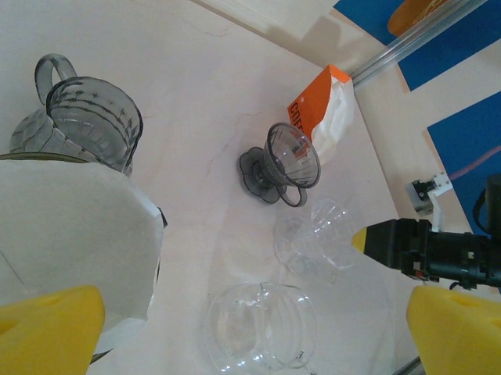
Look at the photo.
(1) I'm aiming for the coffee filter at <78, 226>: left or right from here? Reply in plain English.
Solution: Aligning the TCP with the coffee filter at <78, 226> requires a shift to the left.
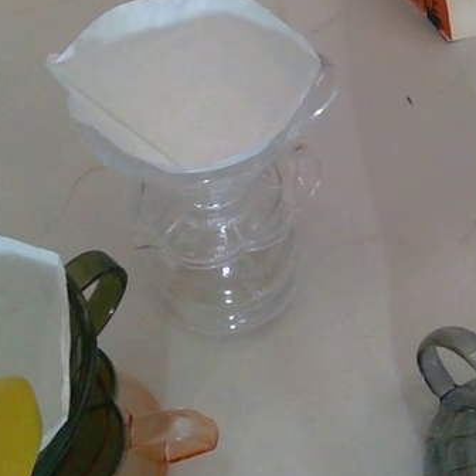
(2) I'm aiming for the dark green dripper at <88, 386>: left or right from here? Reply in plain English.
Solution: Aligning the TCP with the dark green dripper at <88, 386> requires a shift to the left.
